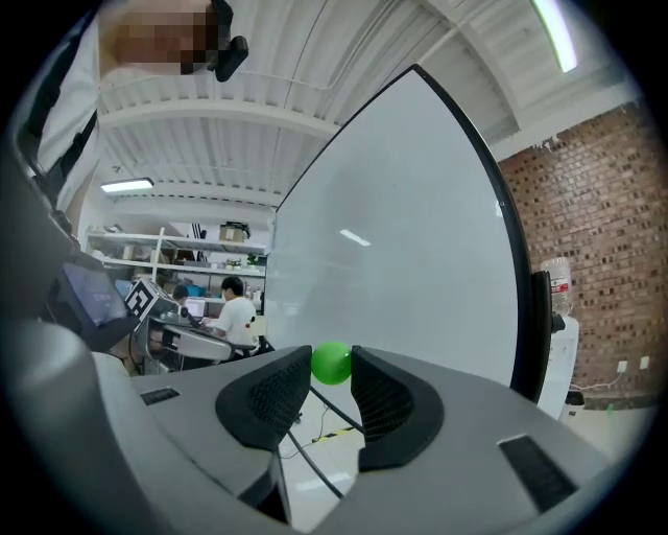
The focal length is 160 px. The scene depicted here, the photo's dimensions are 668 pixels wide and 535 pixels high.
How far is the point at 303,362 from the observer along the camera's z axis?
9.2 cm

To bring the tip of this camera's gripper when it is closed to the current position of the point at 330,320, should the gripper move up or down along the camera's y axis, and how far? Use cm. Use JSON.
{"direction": "down", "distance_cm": 9.7}

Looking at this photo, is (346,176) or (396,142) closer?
(396,142)

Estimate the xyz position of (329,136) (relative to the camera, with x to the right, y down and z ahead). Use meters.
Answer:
(-0.044, -1.515, 1.542)

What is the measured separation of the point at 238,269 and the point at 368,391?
2734 millimetres

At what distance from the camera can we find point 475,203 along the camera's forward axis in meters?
0.17

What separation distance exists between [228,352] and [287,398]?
171mm

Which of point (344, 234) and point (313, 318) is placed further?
point (313, 318)

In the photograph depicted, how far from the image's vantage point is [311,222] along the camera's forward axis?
581 millimetres

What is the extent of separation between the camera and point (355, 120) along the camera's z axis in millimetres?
432

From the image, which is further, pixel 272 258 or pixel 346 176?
pixel 272 258

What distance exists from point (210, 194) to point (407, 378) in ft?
12.05

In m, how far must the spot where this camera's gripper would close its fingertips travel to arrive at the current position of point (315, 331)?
0.40

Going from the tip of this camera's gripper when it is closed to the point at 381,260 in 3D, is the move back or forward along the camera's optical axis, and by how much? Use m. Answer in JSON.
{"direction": "forward", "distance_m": 0.200}

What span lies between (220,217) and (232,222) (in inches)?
25.99

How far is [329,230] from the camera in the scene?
18.68 inches

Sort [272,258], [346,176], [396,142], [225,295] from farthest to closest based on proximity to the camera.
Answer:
[225,295]
[272,258]
[346,176]
[396,142]

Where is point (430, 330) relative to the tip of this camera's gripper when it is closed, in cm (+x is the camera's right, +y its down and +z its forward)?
(15.8, 4.8, 10.5)

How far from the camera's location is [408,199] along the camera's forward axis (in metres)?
0.27

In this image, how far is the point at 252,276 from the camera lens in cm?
243.0

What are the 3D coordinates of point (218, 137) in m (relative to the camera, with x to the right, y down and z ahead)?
(-1.517, -1.703, 1.461)

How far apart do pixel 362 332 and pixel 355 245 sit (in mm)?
202

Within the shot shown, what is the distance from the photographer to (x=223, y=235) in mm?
2282

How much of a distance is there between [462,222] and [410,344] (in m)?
0.21

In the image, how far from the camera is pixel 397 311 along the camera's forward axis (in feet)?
0.87

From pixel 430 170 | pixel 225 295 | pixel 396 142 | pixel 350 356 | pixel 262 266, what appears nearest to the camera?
pixel 350 356

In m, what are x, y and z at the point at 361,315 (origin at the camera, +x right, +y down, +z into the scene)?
(0.062, 0.107, 0.331)
